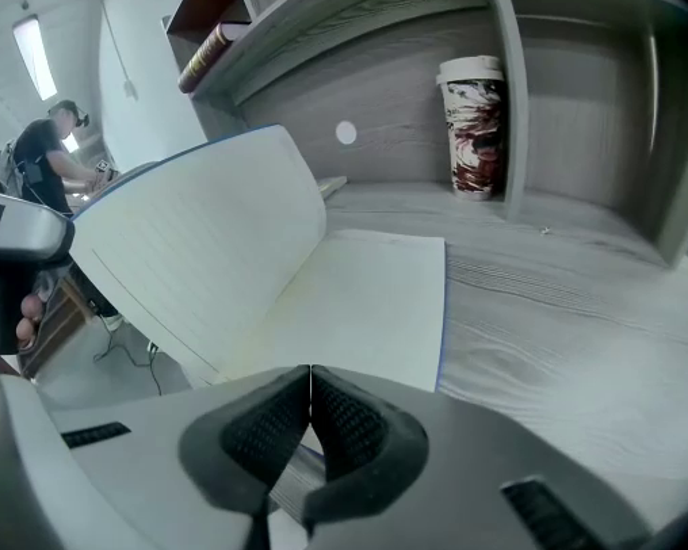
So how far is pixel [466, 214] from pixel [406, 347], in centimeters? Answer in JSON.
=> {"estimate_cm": 20.8}
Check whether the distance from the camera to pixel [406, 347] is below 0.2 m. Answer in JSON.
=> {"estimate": true}
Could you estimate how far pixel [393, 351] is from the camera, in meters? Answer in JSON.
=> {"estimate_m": 0.133}
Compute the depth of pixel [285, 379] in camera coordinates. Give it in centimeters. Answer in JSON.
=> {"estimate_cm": 9.2}
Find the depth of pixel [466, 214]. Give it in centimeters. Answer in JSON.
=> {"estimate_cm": 24.8}
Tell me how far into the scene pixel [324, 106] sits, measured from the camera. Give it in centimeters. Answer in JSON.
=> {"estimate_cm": 35.1}
